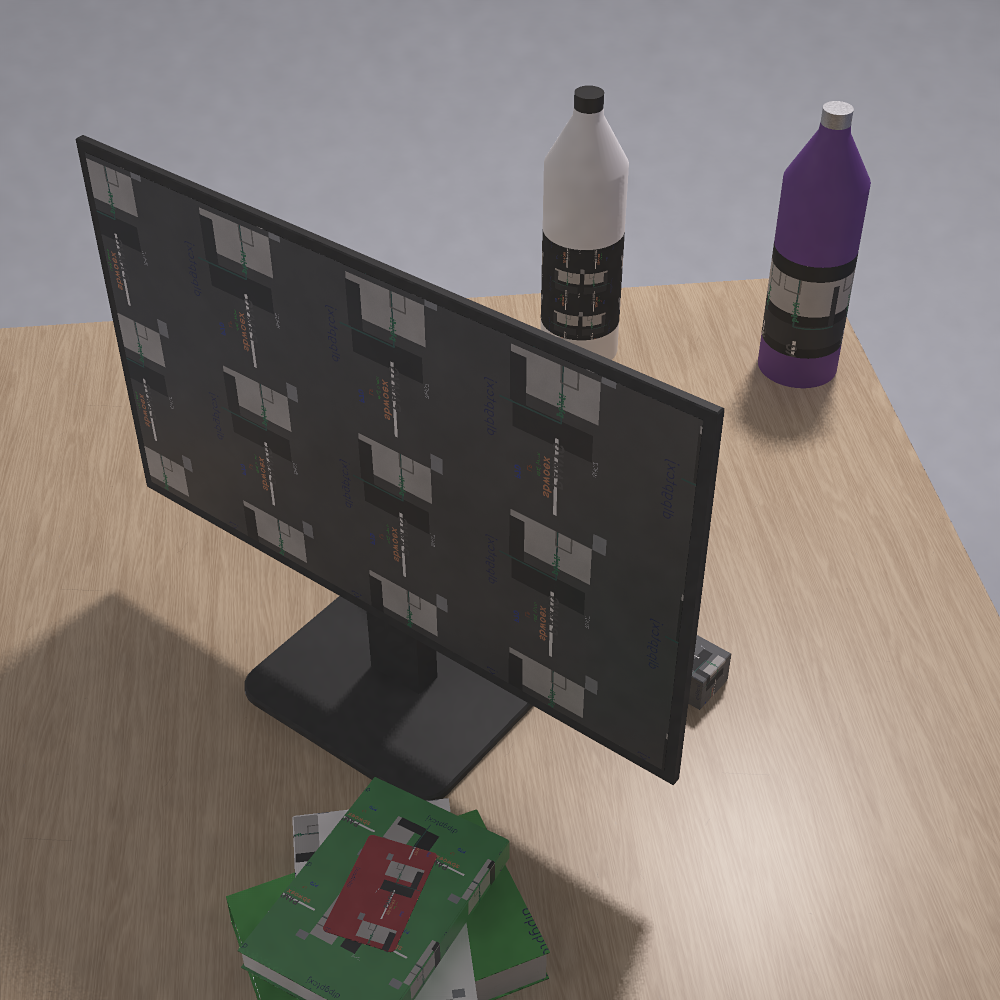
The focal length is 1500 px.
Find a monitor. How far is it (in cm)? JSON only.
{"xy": [412, 484], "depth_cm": 112.1}
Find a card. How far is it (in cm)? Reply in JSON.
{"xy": [380, 893], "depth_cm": 106.7}
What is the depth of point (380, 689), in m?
1.305
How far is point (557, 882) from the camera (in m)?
1.168
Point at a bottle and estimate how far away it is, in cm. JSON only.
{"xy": [584, 229], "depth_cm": 155.4}
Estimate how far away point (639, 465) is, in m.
0.957
